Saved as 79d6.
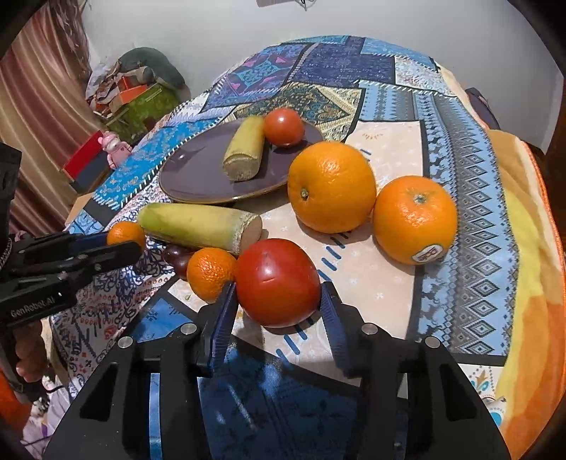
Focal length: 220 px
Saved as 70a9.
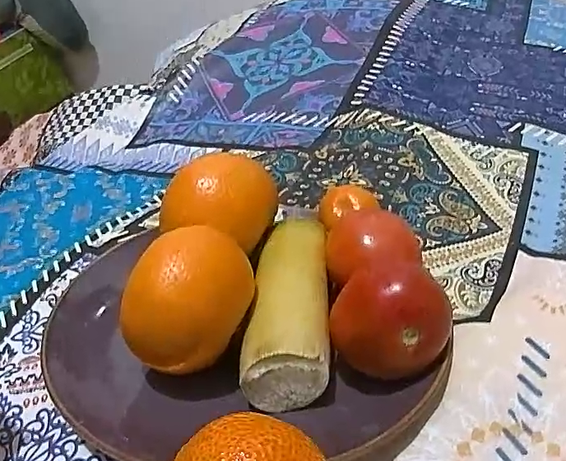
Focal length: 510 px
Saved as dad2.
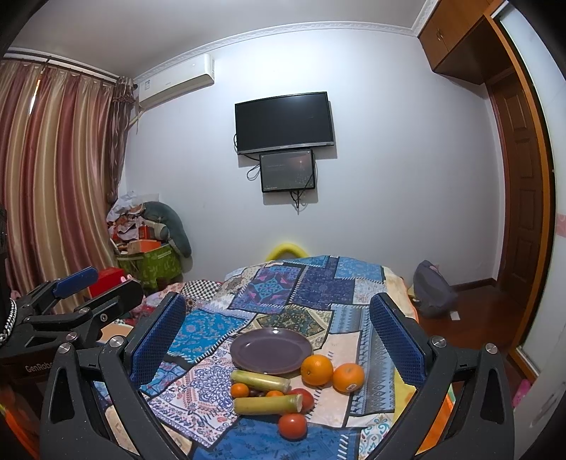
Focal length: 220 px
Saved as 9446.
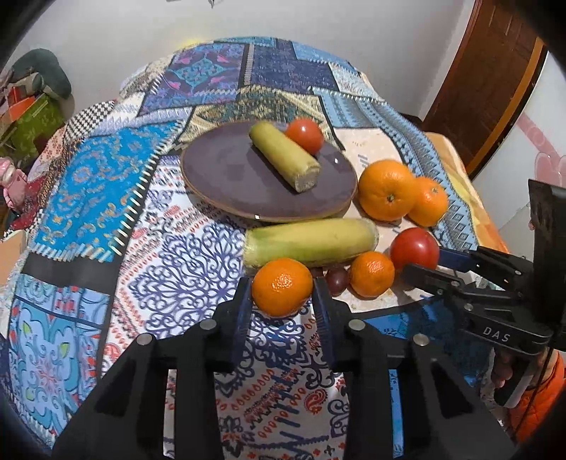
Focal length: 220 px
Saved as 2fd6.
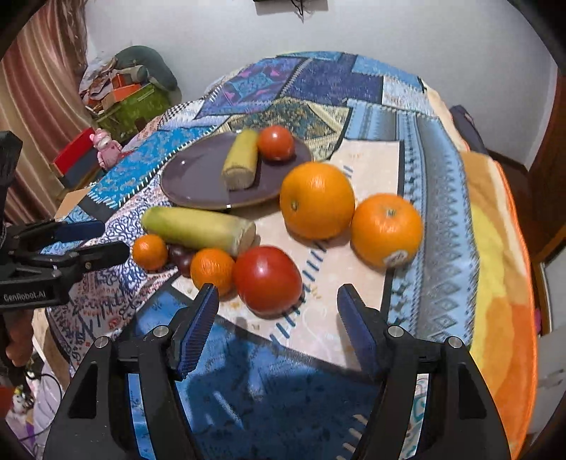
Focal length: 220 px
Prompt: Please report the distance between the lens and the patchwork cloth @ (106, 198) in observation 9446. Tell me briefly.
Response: Close to 17.7cm.

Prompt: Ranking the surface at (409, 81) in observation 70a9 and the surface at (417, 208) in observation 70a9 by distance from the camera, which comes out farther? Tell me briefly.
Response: The surface at (409, 81) in observation 70a9.

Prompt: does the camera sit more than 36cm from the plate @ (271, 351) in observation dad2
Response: yes

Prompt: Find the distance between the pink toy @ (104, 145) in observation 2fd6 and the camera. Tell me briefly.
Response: Looks like 69.4cm.

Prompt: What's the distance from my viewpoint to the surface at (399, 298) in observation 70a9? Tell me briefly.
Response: Its depth is about 19.1cm.

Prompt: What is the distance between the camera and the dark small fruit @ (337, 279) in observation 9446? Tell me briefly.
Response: Somewhere near 15.6cm.

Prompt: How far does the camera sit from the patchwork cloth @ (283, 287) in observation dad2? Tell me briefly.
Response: Its depth is about 78.5cm.

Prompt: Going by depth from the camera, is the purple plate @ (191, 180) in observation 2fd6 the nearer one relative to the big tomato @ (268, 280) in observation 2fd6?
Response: no

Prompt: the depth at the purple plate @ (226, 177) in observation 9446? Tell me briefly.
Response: Close to 21.4cm.

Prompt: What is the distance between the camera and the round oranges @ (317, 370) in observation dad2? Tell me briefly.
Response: Roughly 35.1cm.

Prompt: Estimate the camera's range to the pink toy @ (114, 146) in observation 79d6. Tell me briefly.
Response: 72.4cm.

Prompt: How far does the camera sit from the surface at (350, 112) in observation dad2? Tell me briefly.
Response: That's 140.8cm.

